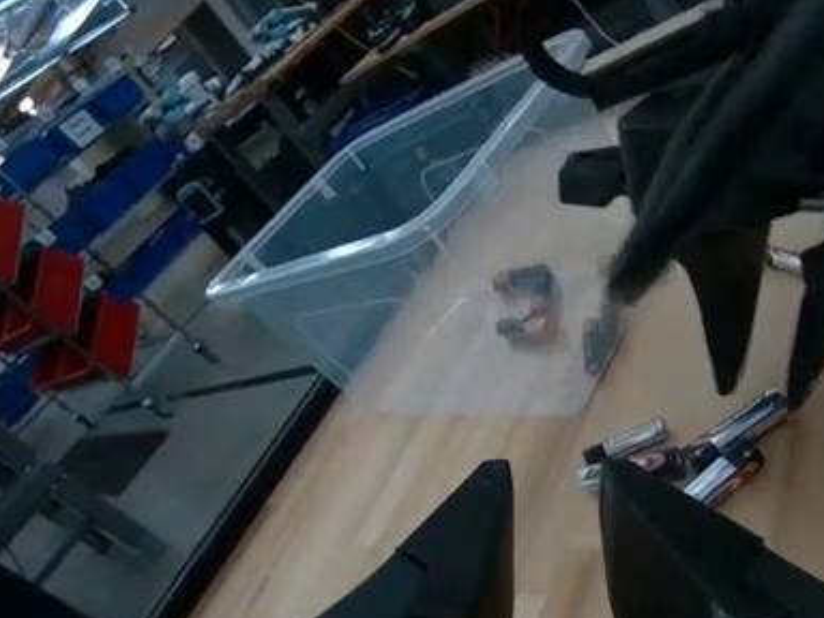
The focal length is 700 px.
the black-and-silver battery @ (646,436) distance along gripper axis:
0.213m
the black-and-silver battery @ (646,436) offset from gripper (L/R):
0.069m right
